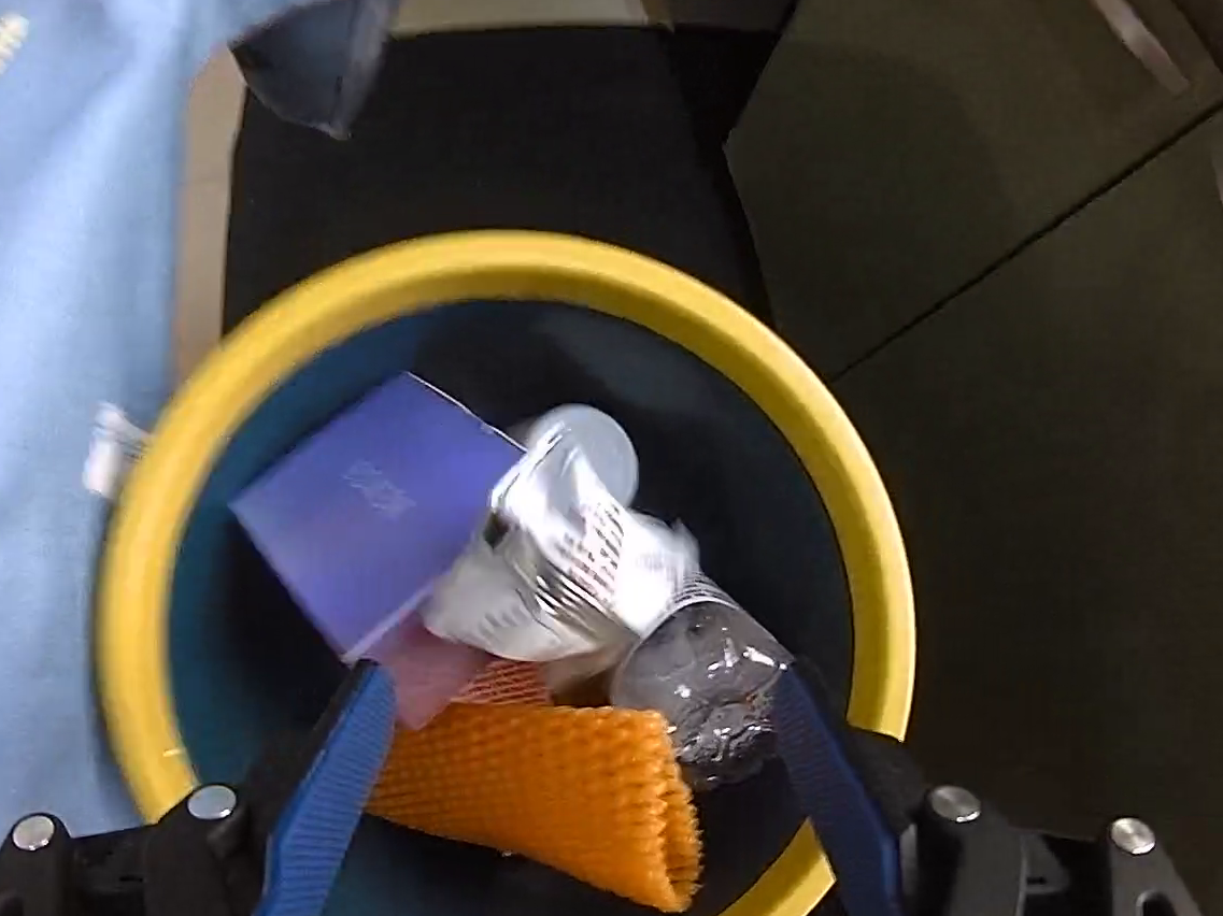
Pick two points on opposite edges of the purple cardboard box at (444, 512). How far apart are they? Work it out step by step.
Physical span ≈ 7.4 cm
Endpoints: (314, 623), (520, 449)
Apparent span = √((520 − 314)² + (623 − 449)²) = 270 px
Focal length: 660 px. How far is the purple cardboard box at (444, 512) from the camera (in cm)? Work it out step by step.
Distance from the camera = focal length × physical span / apparent span = 660 × 7.4 / 270 = 18.1 cm
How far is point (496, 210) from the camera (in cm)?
86.6
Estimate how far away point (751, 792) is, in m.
0.202
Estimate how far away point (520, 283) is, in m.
0.180
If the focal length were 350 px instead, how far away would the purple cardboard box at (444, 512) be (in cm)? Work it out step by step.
Distance from the camera = focal length × physical span / apparent span = 350 × 7.4 / 270 = 9.6 cm
